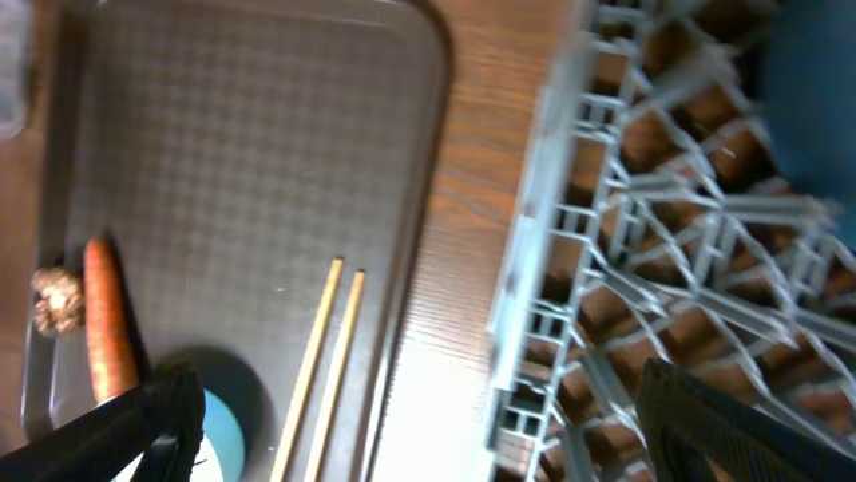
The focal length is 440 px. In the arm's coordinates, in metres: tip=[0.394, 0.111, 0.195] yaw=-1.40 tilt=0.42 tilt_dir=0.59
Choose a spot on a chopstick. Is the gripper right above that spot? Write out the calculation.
Chopstick: pixel (328, 296)
Where the gripper would land: (478, 277)
Gap right in the picture ≈ -0.106 m
Gap up in the picture ≈ -0.017 m
Picture right, in the arm's axes = (cos(yaw), sin(yaw)) = (cos(-1.40), sin(-1.40)) = (0.170, -0.985)
Picture up, in the arm's axes = (-sin(yaw), cos(yaw)) = (0.985, 0.170)
Move = gap right × picture right + gap up × picture up = -0.106 × (0.170, -0.985) + (-0.017) × (0.985, 0.170) = (-0.035, 0.102) m
New position = tip + move = (0.394, 0.111) + (-0.035, 0.102) = (0.359, 0.213) m
Length of the move = √((-0.035)² + 0.102²) = 0.108 m
Lined up (within 0.02 m)? 0.108 ≥ 0.02, so no
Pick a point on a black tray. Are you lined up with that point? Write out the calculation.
Black tray: pixel (245, 111)
Where the gripper would land: (478, 277)
Gap right in the picture ≈ -0.169 m
Gap up in the picture ≈ 0.115 m
Picture right, in the arm's axes = (cos(yaw), sin(yaw)) = (cos(-1.40), sin(-1.40)) = (0.170, -0.985)
Picture up, in the arm's axes = (-sin(yaw), cos(yaw)) = (0.985, 0.170)
Move = gap right × picture right + gap up × picture up = -0.169 × (0.170, -0.985) + 0.115 × (0.985, 0.170) = (0.085, 0.186) m
New position = tip + move = (0.394, 0.111) + (0.085, 0.186) = (0.479, 0.297) m
Length of the move = √(0.085² + 0.186²) = 0.205 m
Lined up (within 0.02 m)? 0.205 ≥ 0.02, so no
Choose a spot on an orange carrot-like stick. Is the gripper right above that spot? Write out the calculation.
Orange carrot-like stick: pixel (111, 363)
Where the gripper would land: (478, 277)
Gap right in the picture ≈ -0.275 m
Gap up in the picture ≈ -0.073 m
Picture right, in the arm's axes = (cos(yaw), sin(yaw)) = (cos(-1.40), sin(-1.40)) = (0.170, -0.985)
Picture up, in the arm's axes = (-sin(yaw), cos(yaw)) = (0.985, 0.170)
Move = gap right × picture right + gap up × picture up = -0.275 × (0.170, -0.985) + (-0.073) × (0.985, 0.170) = (-0.119, 0.258) m
New position = tip + move = (0.394, 0.111) + (-0.119, 0.258) = (0.275, 0.369) m
Length of the move = √((-0.119)² + 0.258²) = 0.284 m
Lined up (within 0.02 m)? 0.284 ≥ 0.02, so no
